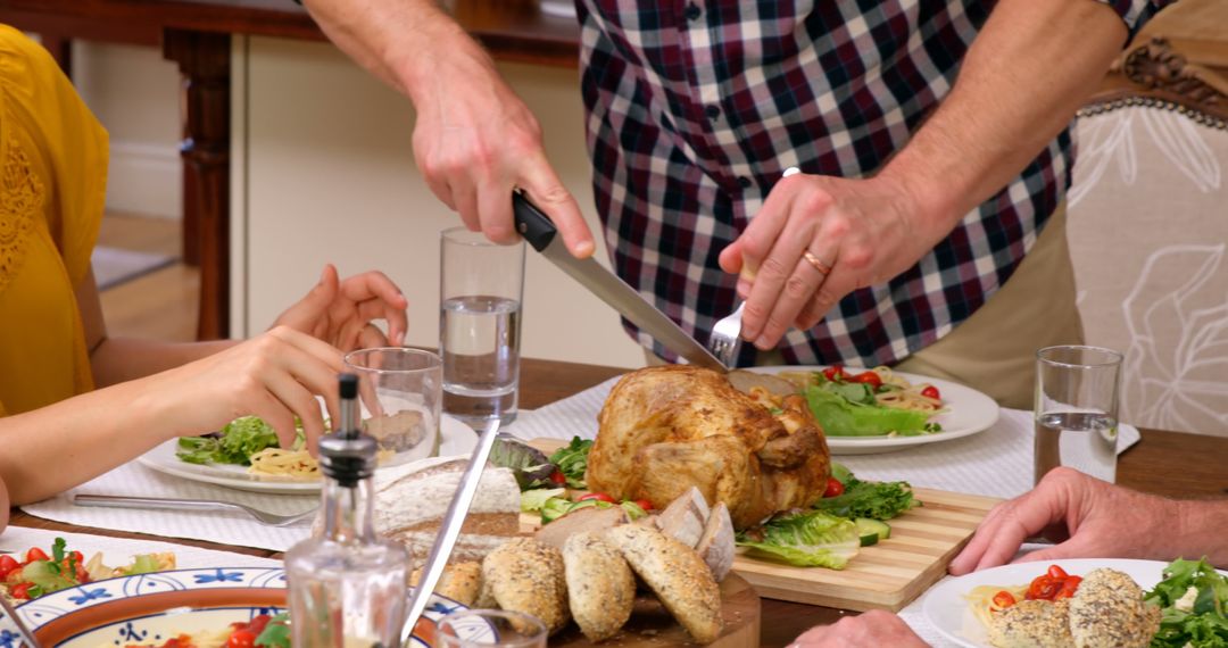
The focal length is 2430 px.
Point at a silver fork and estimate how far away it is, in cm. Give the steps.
Location: (188, 505)
Endpoints: (73, 497), (313, 514)
Size in the image = √((313 − 73)² + (514 − 497)²) = 241 px
Physical size ≈ 17.7 cm
Distance = focal length × physical size / size in the image = 2430 × 17.7 / 241 = 178.5 cm
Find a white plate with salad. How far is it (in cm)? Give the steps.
Location: (279, 483)
Endpoints: (141, 464), (475, 442)
Size in the image = √((475 − 141)² + (464 − 442)²) = 335 px
Physical size ≈ 25.4 cm
Distance = focal length × physical size / size in the image = 2430 × 25.4 / 335 = 184.2 cm
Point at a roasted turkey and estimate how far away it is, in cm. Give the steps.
Location: (706, 445)
Endpoints: (598, 430), (829, 464)
Size in the image = √((829 − 598)² + (464 − 430)²) = 233 px
Physical size ≈ 17.2 cm
Distance = focal length × physical size / size in the image = 2430 × 17.2 / 233 = 179.4 cm
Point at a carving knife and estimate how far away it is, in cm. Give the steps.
Location: (608, 284)
Endpoints: (512, 209), (725, 371)
Size in the image = √((725 − 512)² + (371 − 209)²) = 268 px
Physical size ≈ 21.0 cm
Distance = focal length × physical size / size in the image = 2430 × 21.0 / 268 = 190.4 cm
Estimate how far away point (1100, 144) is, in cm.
257.4
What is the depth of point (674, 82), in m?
2.299
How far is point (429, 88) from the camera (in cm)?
200.2
